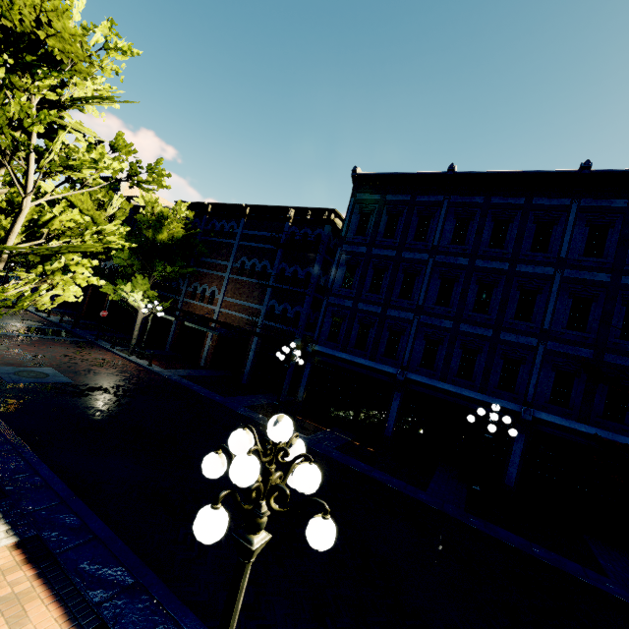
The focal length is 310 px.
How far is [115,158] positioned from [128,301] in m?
12.4

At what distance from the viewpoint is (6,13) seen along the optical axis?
21.4ft

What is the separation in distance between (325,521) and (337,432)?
13328mm

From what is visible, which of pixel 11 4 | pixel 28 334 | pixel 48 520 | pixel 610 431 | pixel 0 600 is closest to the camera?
pixel 0 600

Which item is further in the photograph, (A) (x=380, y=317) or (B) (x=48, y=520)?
(A) (x=380, y=317)

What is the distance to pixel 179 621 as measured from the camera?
4.51 metres

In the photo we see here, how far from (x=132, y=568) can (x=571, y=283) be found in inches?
636

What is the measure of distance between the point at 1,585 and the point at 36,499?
1931mm

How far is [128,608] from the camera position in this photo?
177 inches

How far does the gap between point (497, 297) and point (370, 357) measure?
631 cm

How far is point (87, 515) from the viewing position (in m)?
5.99

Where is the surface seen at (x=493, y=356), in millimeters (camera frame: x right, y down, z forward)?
(7592, 1768, 13312)

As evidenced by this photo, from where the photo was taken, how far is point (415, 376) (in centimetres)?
1452

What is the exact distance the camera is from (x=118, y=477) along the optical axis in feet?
25.0

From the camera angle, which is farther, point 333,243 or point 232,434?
point 333,243

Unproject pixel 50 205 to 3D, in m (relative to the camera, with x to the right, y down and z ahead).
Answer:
(-17.96, -7.39, 21.41)

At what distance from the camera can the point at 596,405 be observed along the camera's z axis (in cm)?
1171

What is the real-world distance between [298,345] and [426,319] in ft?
24.5

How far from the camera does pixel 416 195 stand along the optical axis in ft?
52.6

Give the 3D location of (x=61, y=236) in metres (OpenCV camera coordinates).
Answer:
(-7.21, -2.23, 8.96)

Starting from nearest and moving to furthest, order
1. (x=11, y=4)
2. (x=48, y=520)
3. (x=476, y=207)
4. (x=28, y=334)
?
1. (x=48, y=520)
2. (x=11, y=4)
3. (x=476, y=207)
4. (x=28, y=334)

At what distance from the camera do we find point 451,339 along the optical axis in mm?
14172

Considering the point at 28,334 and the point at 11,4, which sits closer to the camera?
the point at 11,4
